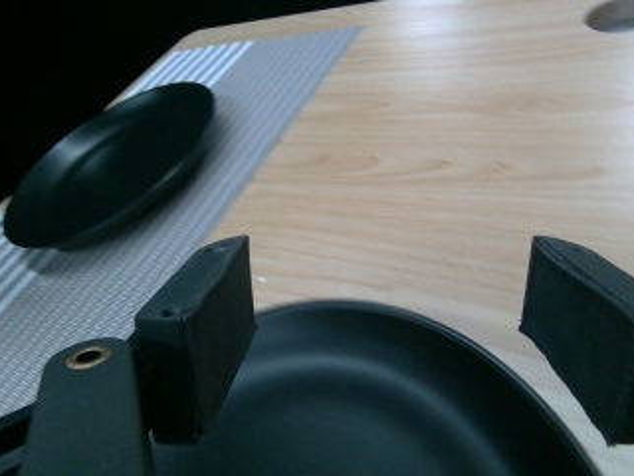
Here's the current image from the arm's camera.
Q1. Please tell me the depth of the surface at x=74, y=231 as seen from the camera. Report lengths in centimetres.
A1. 38.1 centimetres.

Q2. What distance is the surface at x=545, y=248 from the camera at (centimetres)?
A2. 8.7 centimetres.

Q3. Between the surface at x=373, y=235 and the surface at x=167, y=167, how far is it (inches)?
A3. 8.9 inches.

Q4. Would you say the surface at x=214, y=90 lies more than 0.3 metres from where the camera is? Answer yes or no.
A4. Yes.

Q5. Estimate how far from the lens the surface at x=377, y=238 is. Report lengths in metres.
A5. 0.248 metres.

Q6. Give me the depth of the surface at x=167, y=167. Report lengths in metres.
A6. 0.392 metres.

